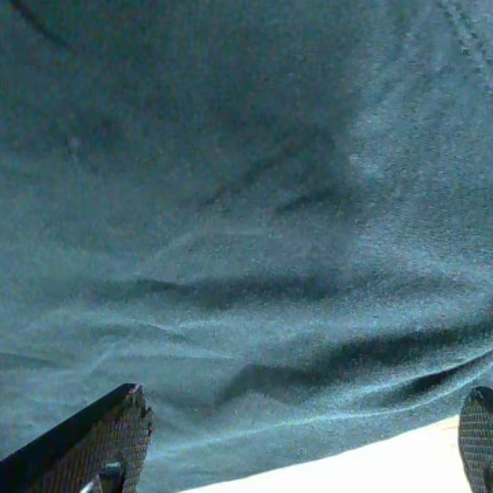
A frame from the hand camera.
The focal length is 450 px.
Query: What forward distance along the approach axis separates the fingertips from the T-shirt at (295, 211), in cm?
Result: 7.2 centimetres
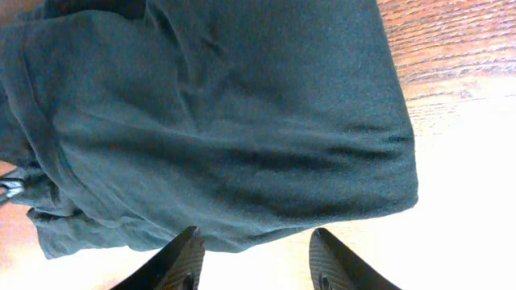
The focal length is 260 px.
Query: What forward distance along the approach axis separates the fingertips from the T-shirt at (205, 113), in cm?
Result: 8.7 centimetres
